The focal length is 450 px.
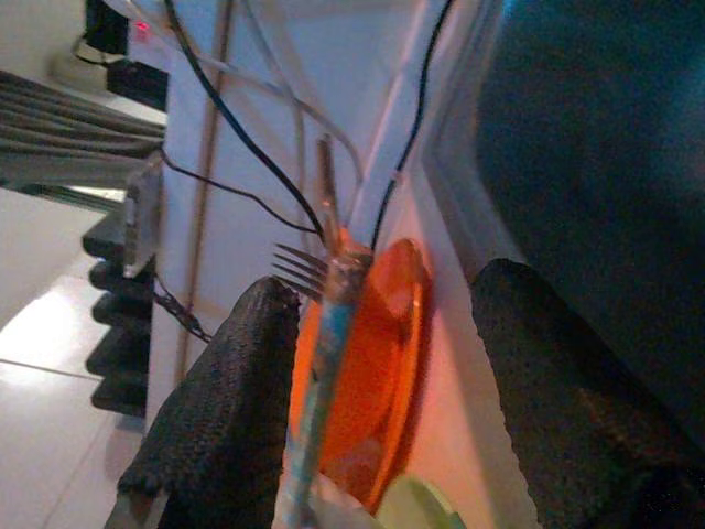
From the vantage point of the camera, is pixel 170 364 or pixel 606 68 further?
pixel 170 364

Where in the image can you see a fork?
(303, 270)

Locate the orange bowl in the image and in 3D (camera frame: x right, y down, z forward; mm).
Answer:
[386,332], at (22, 45, 302)

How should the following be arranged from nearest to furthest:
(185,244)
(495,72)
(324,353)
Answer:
(324,353)
(495,72)
(185,244)

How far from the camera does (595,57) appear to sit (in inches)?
11.84

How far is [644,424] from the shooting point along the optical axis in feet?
0.19

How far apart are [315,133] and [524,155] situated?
221 mm

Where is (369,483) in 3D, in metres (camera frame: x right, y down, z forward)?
(0.010, 0.138, 0.278)

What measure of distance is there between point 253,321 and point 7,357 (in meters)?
0.97

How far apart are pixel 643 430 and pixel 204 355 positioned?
2.59 inches

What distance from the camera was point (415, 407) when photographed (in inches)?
10.20

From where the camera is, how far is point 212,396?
64mm

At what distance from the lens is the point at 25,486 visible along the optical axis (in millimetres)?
657

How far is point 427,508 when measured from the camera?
0.586 ft

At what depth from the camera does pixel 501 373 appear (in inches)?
3.39

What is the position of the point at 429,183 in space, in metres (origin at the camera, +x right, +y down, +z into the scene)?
(0.061, -0.067, 0.358)

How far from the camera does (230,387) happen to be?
0.07 meters

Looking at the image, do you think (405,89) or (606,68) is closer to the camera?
(606,68)
